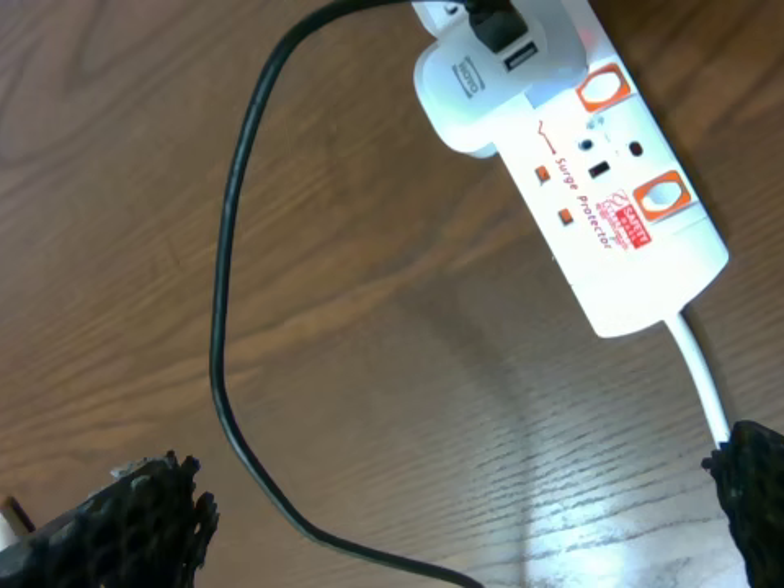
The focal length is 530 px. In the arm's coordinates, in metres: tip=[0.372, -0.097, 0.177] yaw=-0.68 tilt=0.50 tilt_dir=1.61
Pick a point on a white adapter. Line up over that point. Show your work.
White adapter: pixel (544, 105)
Spot straight below the gripper: (563, 340)
Gap right in the image ≈ -0.003 m
Gap up in the image ≈ 0.103 m
Image right, in the arm's axes = (cos(yaw), sin(yaw)) = (cos(-0.68), sin(-0.68)) = (0.778, -0.629)
Image up, in the arm's axes = (-sin(yaw), cos(yaw)) = (0.629, 0.778)
Move = gap right × image right + gap up × image up = -0.003 × (0.778, -0.629) + 0.103 × (0.629, 0.778) = (0.062, 0.082) m
Goal = tip + move = (0.372, -0.097) + (0.062, 0.082) = (0.434, -0.015) m
Distance to move = √(0.062² + 0.082²) = 0.103 m
Lined up already (within 0.02 m)? 0.103 ≥ 0.02, so no
